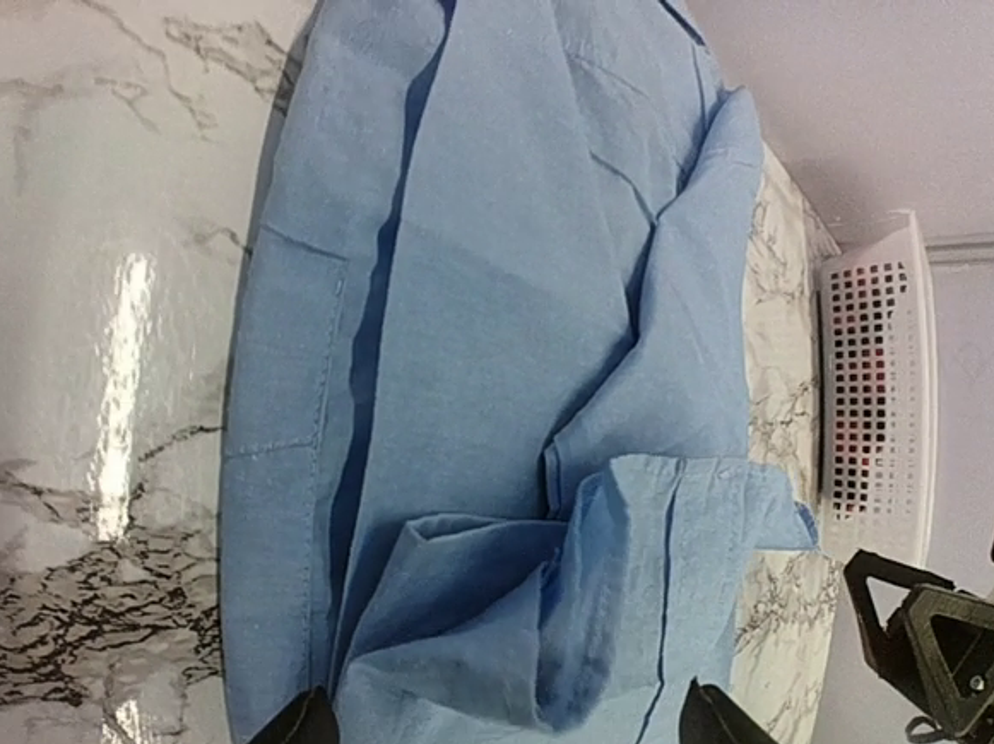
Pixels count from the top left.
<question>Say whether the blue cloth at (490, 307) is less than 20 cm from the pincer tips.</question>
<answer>Yes</answer>
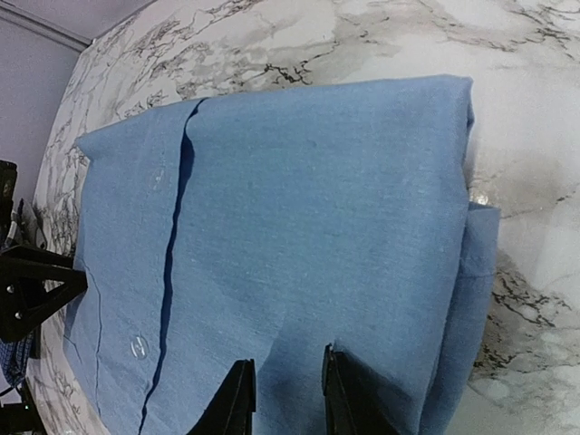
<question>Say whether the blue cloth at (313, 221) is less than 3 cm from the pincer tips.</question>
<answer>No</answer>
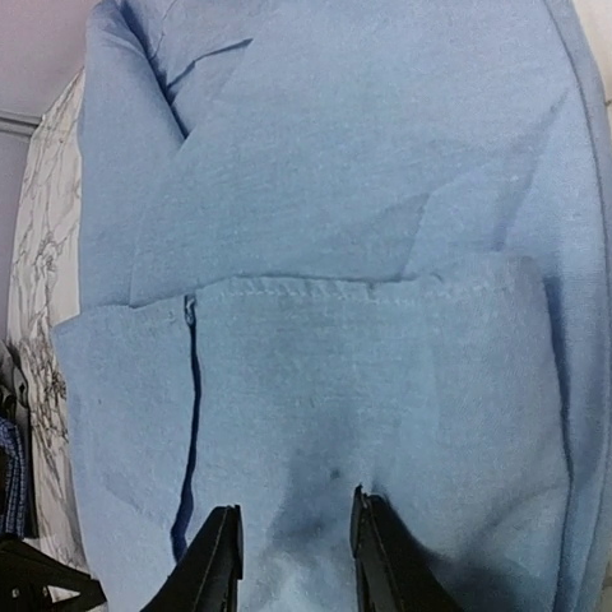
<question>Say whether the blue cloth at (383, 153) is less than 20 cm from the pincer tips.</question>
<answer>Yes</answer>
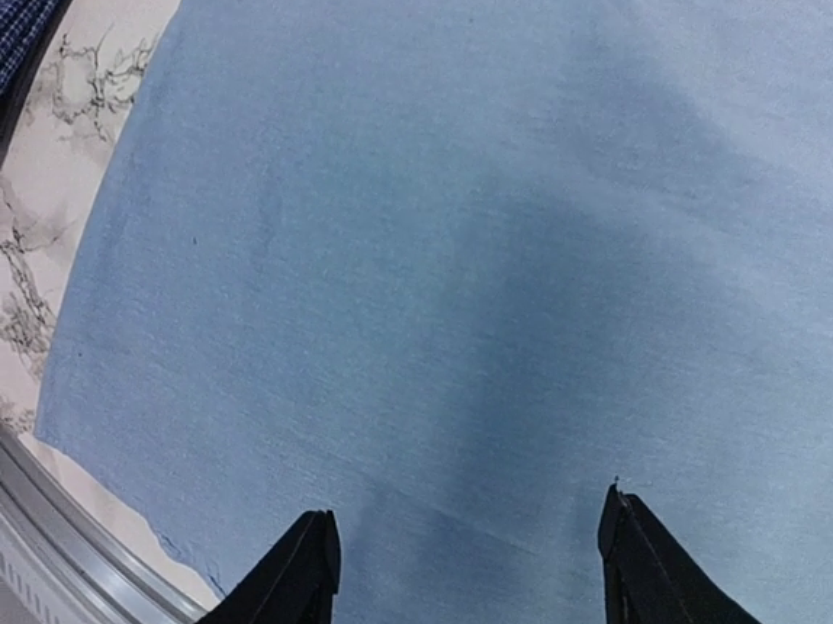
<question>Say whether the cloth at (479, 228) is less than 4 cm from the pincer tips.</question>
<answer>No</answer>
